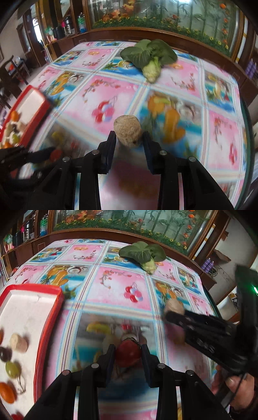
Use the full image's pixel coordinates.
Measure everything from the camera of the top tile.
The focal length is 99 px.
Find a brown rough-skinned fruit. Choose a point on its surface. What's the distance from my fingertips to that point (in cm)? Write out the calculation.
Where the fingertips would meet: at (129, 135), depth: about 12.9 cm
Brown rough-skinned fruit: at (128, 131), depth: about 10.4 cm
Forward = object depth - fingertip depth = 10.4 - 12.9 = -2.5 cm
Right of the fingertips: about -0.1 cm
Down from the fingertips: about -1.2 cm
Distance = sqrt(forward^2 + right^2 + down^2) = sqrt((-2.5)^2 + (-0.1)^2 + (-1.2)^2) = 2.8 cm
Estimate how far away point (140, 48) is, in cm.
20.4
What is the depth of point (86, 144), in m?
0.135
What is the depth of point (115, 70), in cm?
24.4
